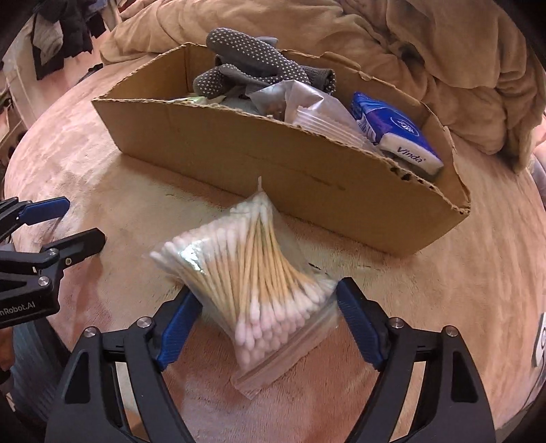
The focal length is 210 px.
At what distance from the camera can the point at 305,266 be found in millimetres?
109

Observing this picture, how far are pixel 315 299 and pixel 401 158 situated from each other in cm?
9.6

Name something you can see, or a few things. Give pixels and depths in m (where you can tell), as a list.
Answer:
- clear plastic bag (307,105)
- cardboard box (259,153): 0.094 m
- blue Vinda tissue pack (396,133): 0.096 m
- crumpled tan duvet (426,51)

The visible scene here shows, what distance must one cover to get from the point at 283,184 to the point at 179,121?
0.211 feet

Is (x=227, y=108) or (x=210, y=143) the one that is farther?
(x=210, y=143)

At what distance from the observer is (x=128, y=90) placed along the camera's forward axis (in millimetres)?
120

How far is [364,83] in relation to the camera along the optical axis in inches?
5.40

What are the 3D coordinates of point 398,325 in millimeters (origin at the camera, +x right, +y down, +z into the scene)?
(52, 41, 66)

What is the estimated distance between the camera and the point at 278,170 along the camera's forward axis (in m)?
0.100

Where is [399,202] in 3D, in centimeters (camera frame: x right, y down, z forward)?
(6.0, -1.0, 8.4)

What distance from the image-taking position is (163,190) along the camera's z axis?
0.140 metres

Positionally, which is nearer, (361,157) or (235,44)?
(361,157)

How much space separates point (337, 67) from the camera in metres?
0.136

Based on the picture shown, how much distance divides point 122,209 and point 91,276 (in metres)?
0.057

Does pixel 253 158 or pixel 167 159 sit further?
pixel 167 159

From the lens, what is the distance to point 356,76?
135mm

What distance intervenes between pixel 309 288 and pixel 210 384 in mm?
80

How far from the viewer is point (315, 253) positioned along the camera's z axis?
0.414 feet
